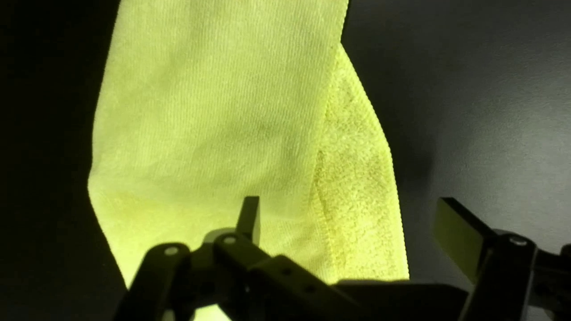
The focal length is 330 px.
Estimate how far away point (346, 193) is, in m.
0.194
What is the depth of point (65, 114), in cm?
23.7
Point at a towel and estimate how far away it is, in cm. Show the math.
Pixel: (237, 118)
Edges: (92, 143), (385, 139)
Size in the image = √((385 - 92)² + (143 - 139)²) = 293 px
True size ≈ 17.6 cm
Distance from the camera = focal length × true size / size in the image = 330 × 17.6 / 293 = 19.8 cm
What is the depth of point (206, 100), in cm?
18.6
